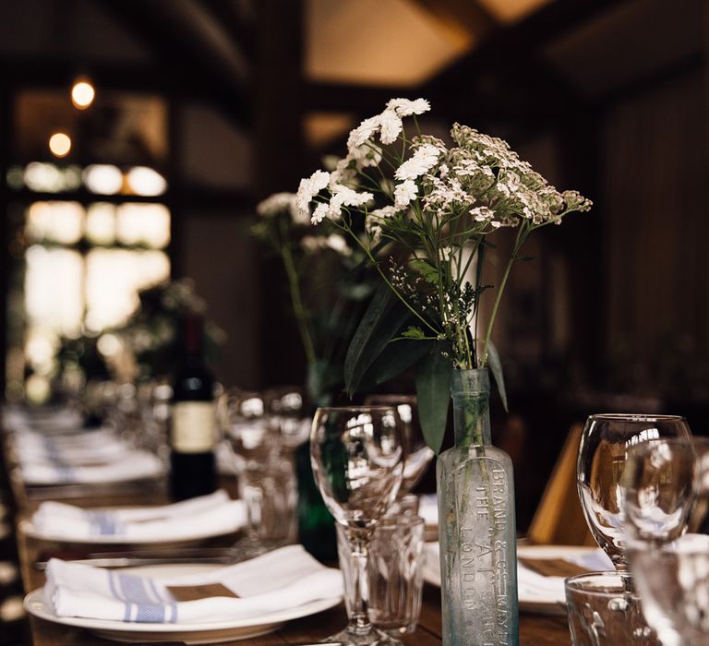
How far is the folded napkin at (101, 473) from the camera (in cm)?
226.0
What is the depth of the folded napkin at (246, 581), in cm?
104.5
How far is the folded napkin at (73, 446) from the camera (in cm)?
283.4
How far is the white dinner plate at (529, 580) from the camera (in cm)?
116.0
